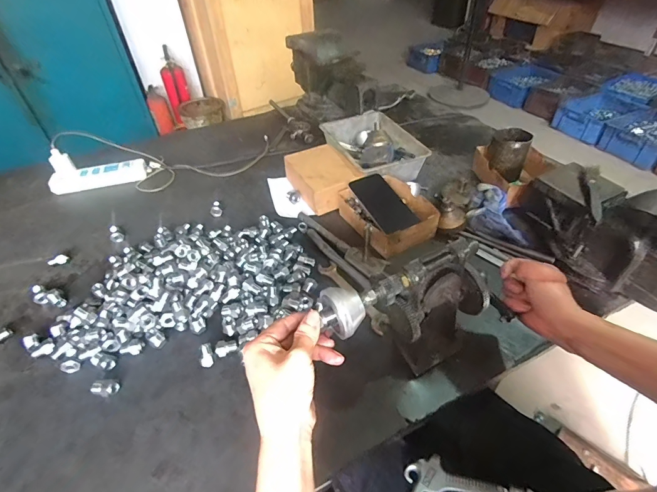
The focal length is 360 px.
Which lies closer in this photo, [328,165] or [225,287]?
[225,287]

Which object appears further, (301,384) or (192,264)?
(192,264)

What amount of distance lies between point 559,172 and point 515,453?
0.465 m

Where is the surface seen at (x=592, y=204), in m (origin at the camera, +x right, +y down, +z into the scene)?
(0.420, -0.066, 0.576)

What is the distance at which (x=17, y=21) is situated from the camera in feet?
5.220

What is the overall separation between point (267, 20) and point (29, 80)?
3.984 feet

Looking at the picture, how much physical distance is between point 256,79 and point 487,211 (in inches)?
76.80

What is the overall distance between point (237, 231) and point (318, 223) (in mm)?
159

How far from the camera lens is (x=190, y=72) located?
2.456 metres

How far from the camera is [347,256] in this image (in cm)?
64.9

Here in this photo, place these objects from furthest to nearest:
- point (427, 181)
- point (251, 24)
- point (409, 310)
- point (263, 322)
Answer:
point (251, 24)
point (427, 181)
point (263, 322)
point (409, 310)

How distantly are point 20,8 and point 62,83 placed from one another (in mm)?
313

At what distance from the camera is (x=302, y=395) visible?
1.019 ft

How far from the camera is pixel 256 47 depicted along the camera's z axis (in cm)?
211.9

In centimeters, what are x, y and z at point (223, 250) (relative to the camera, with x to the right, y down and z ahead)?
(-19.1, 0.7, 65.8)

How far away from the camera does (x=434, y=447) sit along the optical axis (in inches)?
22.25

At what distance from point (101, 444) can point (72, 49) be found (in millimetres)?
2095

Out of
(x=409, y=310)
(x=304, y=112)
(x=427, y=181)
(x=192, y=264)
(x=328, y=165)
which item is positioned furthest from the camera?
(x=304, y=112)

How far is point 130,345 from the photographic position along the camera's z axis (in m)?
0.529

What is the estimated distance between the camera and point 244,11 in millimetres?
1986

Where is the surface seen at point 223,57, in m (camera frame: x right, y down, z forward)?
(-0.607, -1.093, 2.096)

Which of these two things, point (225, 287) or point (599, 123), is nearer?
point (225, 287)

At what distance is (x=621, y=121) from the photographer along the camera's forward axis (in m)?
2.076
